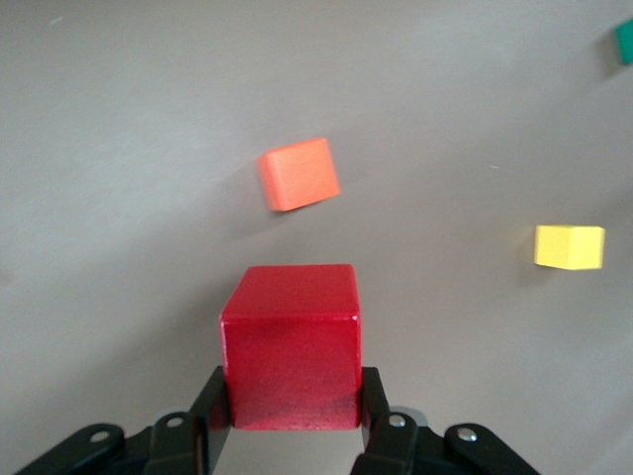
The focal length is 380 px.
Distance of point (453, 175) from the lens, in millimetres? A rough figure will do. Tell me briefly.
Point (453, 175) sits 425 mm from the camera.

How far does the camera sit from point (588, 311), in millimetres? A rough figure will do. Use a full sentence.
The distance between the camera and point (588, 311) comes out to 523 mm.

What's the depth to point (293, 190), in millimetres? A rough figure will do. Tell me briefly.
The distance between the lens and point (293, 190) is 317 mm.

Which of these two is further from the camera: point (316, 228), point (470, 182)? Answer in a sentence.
In terms of distance to the camera, between point (316, 228) and point (470, 182) the larger belongs to point (470, 182).

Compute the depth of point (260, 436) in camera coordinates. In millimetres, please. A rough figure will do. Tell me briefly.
The range from the camera to point (260, 436) is 372 mm.

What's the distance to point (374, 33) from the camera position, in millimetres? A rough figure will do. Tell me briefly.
The range from the camera to point (374, 33) is 377 mm.

